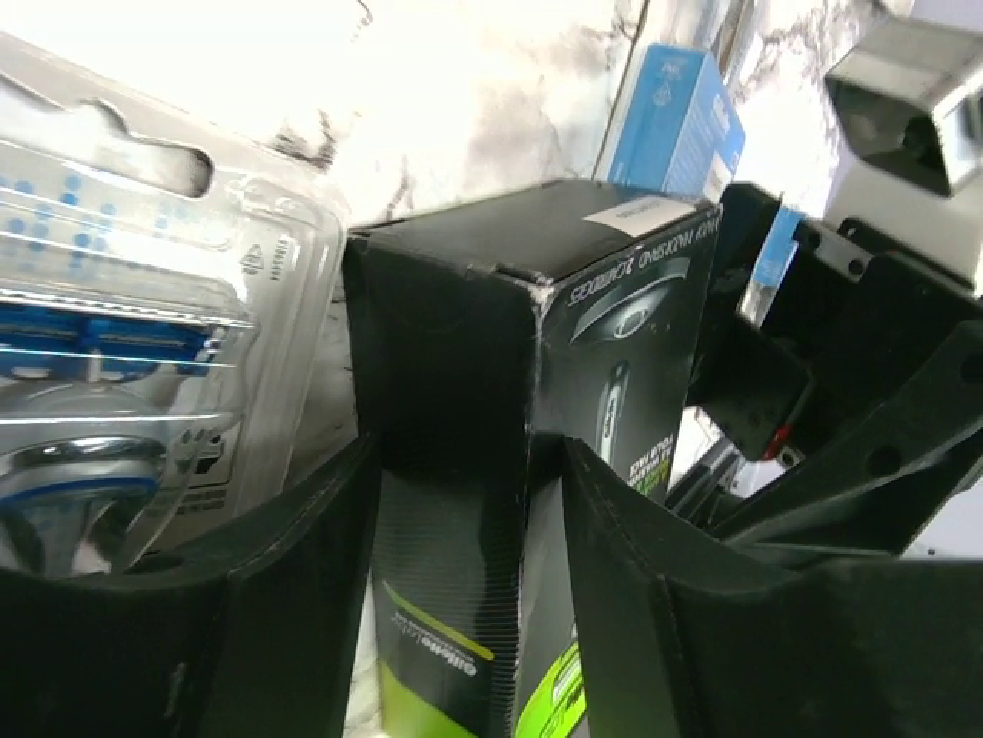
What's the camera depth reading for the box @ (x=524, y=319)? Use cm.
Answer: Close to 11.0 cm.
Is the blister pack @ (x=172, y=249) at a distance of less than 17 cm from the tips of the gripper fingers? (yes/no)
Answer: yes
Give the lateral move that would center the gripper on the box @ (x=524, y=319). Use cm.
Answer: Roughly 1.2 cm to the right.
